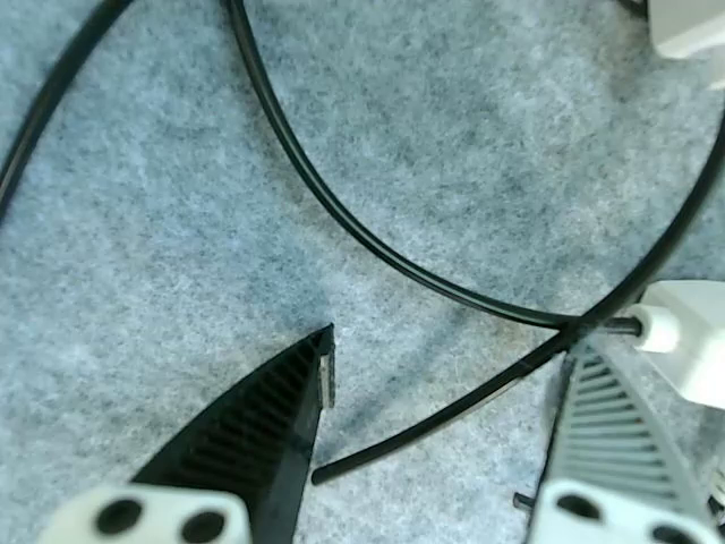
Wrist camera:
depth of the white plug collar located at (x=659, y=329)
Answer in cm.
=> 11.2 cm or so.
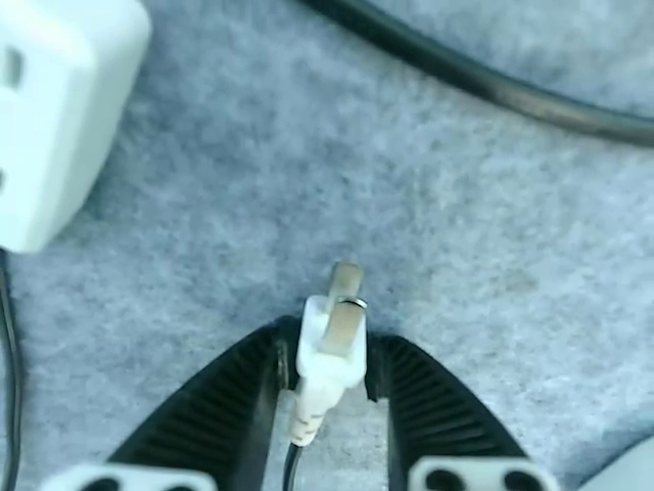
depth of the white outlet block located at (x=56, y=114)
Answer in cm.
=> 7.6 cm or so.
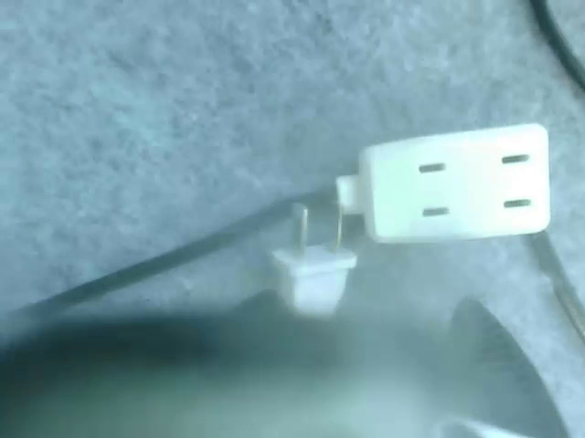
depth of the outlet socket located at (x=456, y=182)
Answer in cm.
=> 10.7 cm or so.
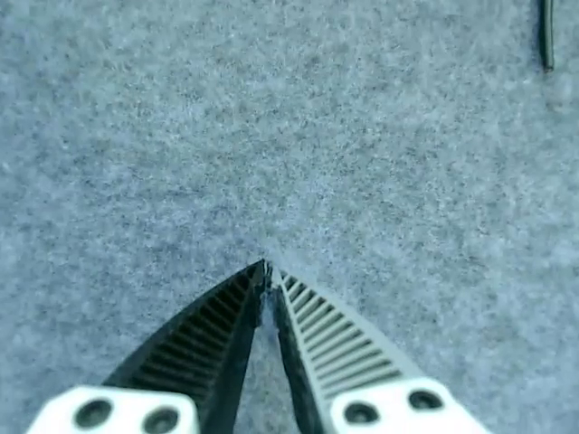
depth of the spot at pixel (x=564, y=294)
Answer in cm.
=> 13.4 cm or so.
